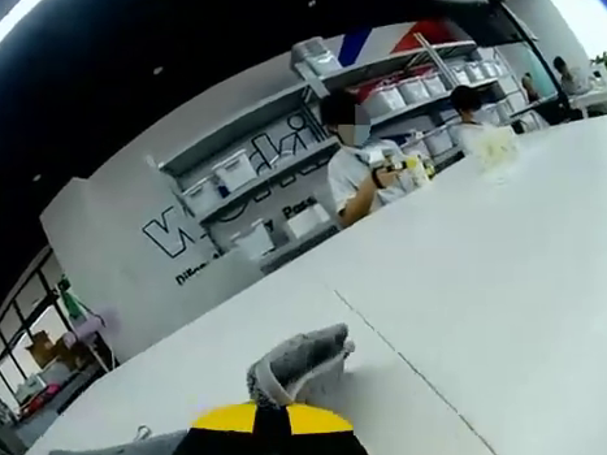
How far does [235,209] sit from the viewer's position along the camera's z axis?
2667 millimetres

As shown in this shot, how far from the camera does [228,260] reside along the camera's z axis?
1623mm

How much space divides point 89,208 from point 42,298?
2.08 metres

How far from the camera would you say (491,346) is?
0.563 ft

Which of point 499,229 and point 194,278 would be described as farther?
point 194,278

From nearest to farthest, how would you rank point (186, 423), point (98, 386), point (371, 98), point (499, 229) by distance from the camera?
point (186, 423), point (499, 229), point (98, 386), point (371, 98)

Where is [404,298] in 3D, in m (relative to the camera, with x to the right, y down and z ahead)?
(0.134, 0.088, 0.332)

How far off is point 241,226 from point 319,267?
6.722 ft

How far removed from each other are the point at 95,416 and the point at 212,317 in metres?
0.52

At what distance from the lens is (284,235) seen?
2.73 m

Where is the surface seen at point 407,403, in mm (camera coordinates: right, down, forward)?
(86, 132, 170)

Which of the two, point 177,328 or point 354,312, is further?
point 177,328

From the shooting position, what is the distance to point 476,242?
1.153ft

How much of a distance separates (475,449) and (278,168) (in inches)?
82.45

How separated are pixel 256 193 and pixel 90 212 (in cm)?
186.5

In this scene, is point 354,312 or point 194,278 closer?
point 354,312

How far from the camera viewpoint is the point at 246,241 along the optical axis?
88.69 inches

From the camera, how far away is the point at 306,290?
0.60 metres

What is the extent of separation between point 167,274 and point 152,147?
140.3cm

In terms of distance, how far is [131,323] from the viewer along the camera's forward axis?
7.699ft

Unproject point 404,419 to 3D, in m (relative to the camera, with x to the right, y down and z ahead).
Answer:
(0.081, 0.137, 0.157)

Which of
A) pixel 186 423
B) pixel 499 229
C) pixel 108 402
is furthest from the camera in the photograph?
pixel 108 402

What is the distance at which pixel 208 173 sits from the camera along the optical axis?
260.0 cm
